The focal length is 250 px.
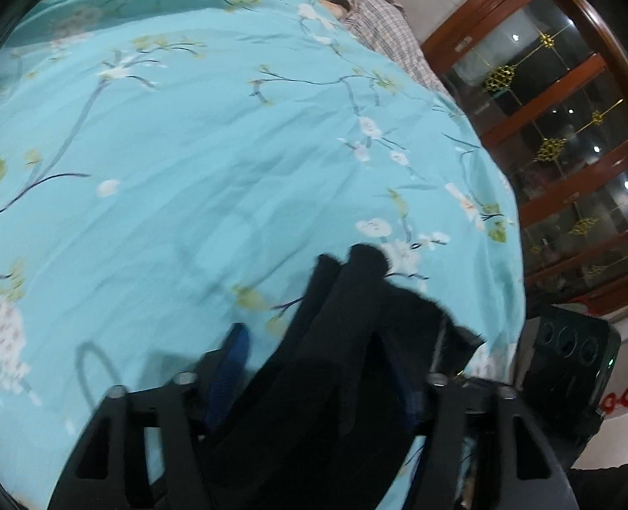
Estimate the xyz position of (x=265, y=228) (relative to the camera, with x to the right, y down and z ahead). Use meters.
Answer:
(-0.026, -0.014, 0.133)

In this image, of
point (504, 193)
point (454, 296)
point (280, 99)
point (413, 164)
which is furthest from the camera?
point (504, 193)

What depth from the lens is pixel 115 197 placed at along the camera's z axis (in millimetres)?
97

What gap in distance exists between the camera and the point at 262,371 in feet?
0.359

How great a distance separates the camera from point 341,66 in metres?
0.236

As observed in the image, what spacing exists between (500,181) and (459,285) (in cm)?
28.5

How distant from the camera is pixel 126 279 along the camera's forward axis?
0.092 meters

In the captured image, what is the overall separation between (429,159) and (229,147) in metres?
0.218

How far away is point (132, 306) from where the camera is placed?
90 mm

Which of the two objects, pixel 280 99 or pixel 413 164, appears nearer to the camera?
pixel 280 99

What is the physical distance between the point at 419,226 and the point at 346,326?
125mm

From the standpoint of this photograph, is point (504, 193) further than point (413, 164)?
Yes

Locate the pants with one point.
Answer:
[339, 377]

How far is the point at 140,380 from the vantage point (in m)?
0.082

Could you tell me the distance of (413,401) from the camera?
0.214 feet

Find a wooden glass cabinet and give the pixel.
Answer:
(565, 151)

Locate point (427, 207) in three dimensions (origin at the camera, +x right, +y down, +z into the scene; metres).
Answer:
(0.104, -0.044, 0.215)

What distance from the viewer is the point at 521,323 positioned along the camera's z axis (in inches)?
9.88

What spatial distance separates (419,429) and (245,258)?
105mm
